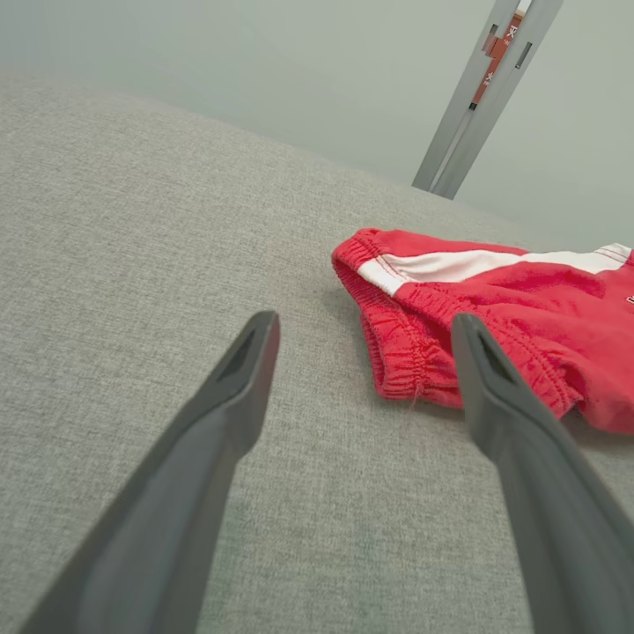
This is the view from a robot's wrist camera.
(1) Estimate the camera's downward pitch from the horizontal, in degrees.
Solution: 46°
